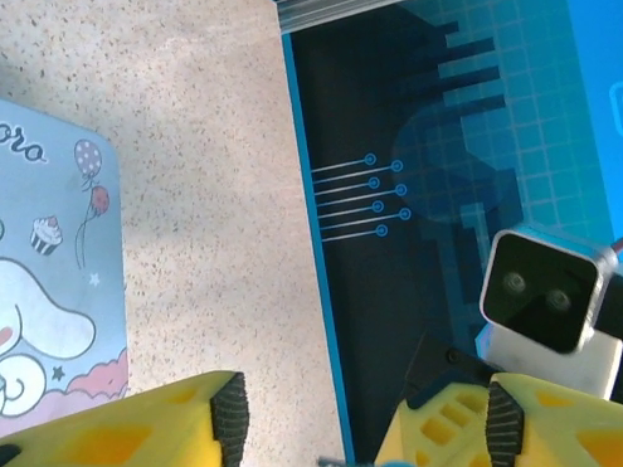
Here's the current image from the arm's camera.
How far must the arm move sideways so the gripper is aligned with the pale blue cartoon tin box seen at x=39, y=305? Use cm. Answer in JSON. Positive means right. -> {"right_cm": -12.6}
